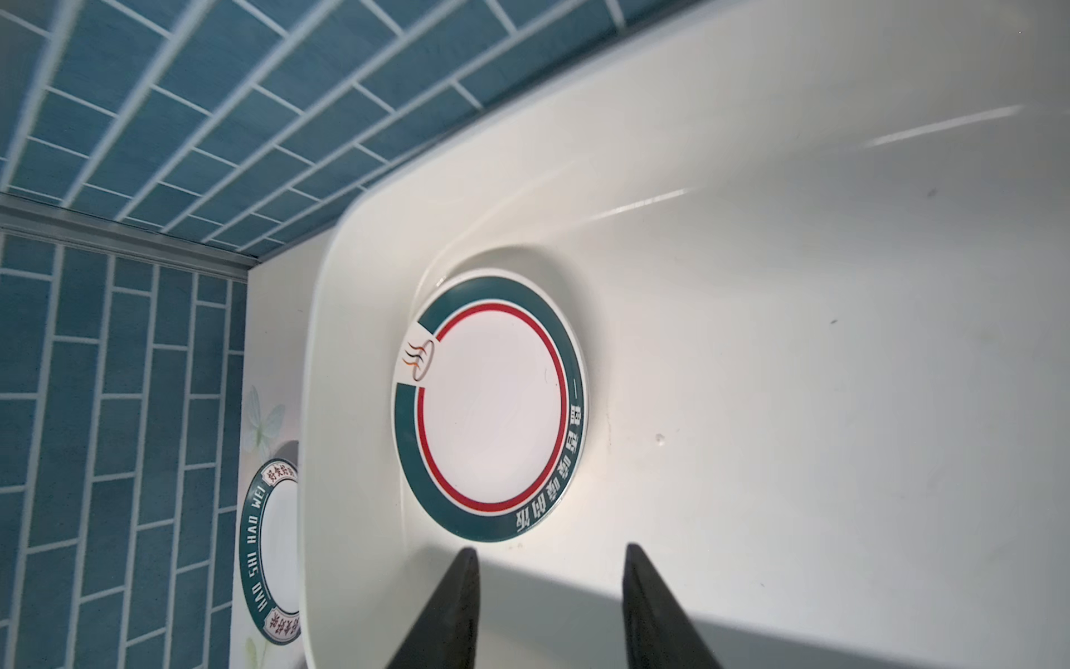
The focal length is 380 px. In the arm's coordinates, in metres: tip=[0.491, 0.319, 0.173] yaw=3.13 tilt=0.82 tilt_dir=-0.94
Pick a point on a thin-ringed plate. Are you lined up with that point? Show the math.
Thin-ringed plate: pixel (488, 368)
Going straight down, the gripper lands at: (678, 478)
Offset right in the picture ≈ -0.131 m
Offset up in the picture ≈ 0.066 m
Picture right, in the arm's axes = (cos(yaw), sin(yaw)) = (cos(3.13), sin(3.13)) = (-1.000, 0.012)
Picture up, in the arm's axes = (-sin(yaw), cos(yaw)) = (-0.012, -1.000)
Move = offset right × picture right + offset up × picture up = -0.131 × (-1.000, 0.012) + 0.066 × (-0.012, -1.000) = (0.130, -0.068) m
Goal = tip + move = (0.491, 0.319) + (0.130, -0.068) = (0.621, 0.251) m
Distance to move = √(0.130² + (-0.068)²) = 0.147 m
Lined up (within 0.02 m)? 0.147 ≥ 0.02, so no
